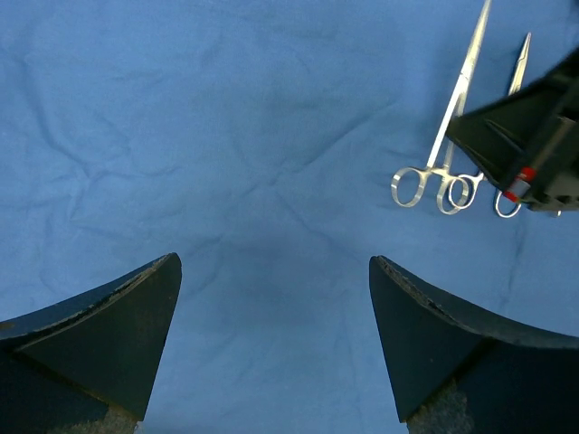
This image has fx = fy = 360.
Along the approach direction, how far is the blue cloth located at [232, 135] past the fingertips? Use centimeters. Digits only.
15.0
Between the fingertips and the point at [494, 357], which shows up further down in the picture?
the point at [494, 357]
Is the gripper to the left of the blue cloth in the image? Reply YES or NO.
NO
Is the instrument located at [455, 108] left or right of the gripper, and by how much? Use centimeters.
14.7 to the right
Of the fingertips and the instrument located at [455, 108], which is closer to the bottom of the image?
the fingertips
